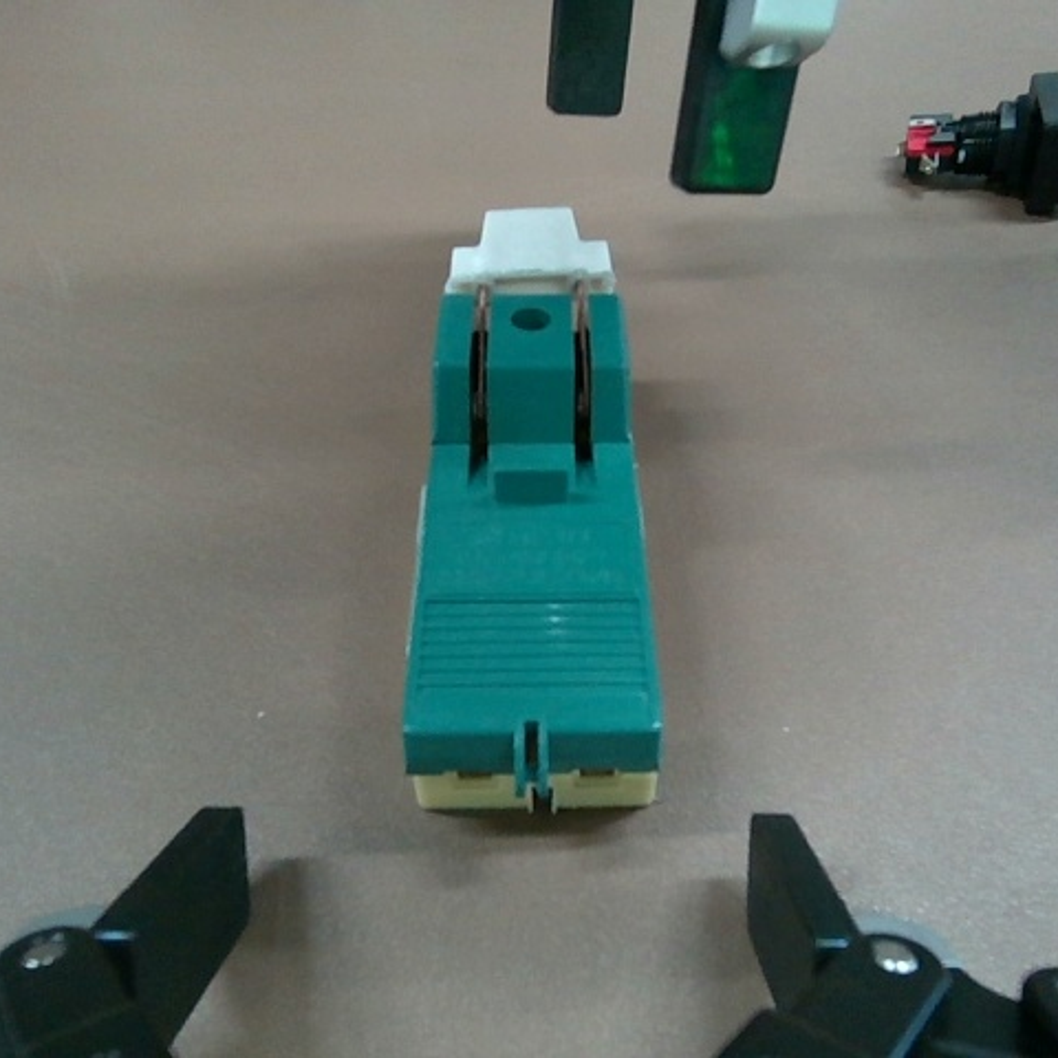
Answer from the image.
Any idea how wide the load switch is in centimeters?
4.4 cm

